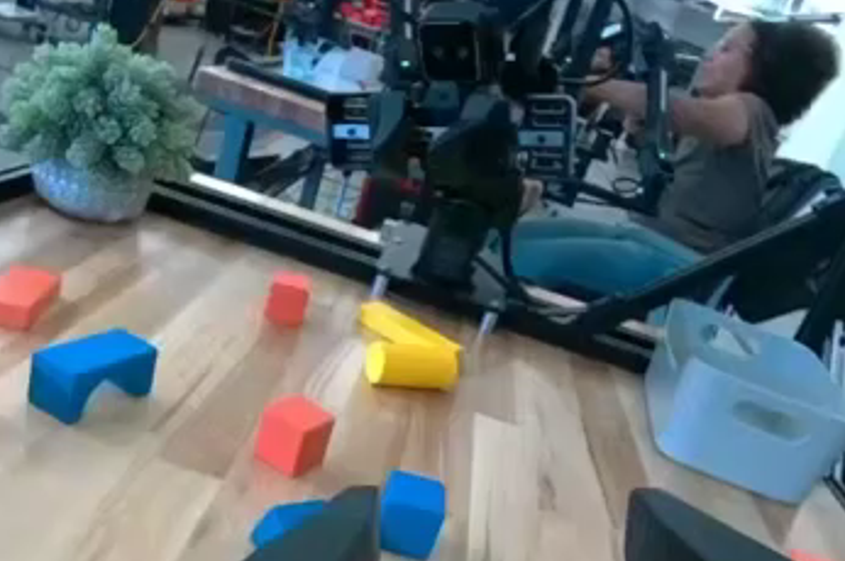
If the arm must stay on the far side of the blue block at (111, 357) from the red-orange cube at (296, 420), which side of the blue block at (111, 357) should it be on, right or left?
Left.
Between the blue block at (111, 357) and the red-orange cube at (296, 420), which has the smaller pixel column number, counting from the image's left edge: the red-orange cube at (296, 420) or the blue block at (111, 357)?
The blue block.
